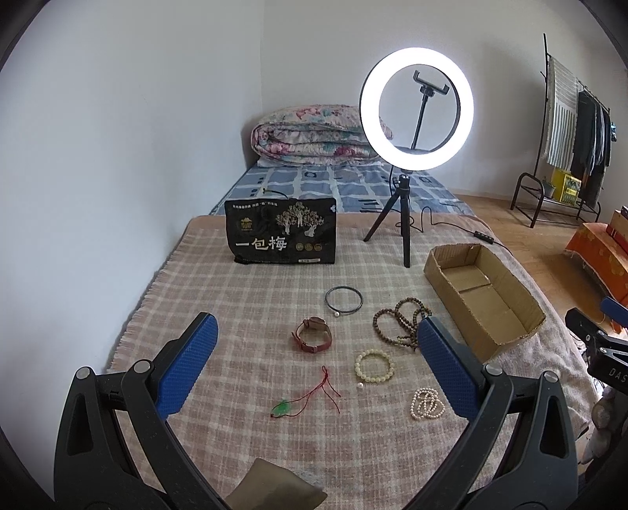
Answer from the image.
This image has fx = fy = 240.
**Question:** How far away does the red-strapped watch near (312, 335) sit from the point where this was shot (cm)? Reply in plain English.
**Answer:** The distance from the camera to the red-strapped watch near (312, 335) is 38.1 cm.

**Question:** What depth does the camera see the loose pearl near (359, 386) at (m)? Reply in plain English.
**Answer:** The z-distance from the camera to the loose pearl near (359, 386) is 0.296 m.

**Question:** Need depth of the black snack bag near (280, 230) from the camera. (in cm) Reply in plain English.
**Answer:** The distance from the camera to the black snack bag near (280, 230) is 50.6 cm.

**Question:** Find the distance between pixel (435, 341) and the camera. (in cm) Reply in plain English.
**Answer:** Along the camera's viewing axis, pixel (435, 341) is 8.8 cm out.

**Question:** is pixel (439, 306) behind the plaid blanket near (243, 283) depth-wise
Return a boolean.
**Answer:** false

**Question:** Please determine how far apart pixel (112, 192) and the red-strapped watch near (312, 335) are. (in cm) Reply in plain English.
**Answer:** Straight-line distance, pixel (112, 192) to the red-strapped watch near (312, 335): 46.4 cm.

